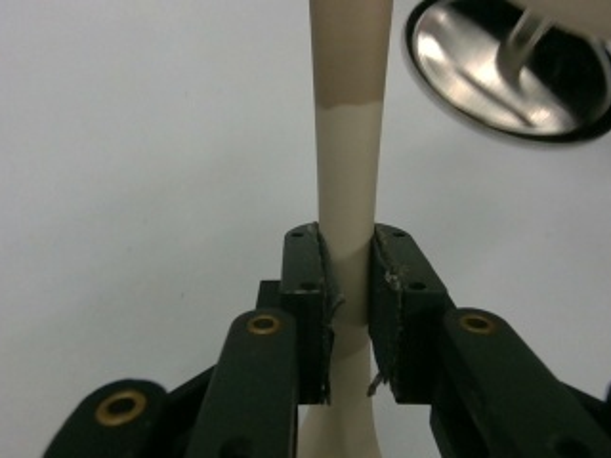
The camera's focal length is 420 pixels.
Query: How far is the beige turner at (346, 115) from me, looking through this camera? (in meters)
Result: Approximately 0.073m.
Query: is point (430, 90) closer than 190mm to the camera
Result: no
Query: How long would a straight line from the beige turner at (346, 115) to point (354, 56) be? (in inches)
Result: Around 0.4in, point to point.
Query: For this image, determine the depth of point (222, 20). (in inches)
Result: I'd say 10.1in.
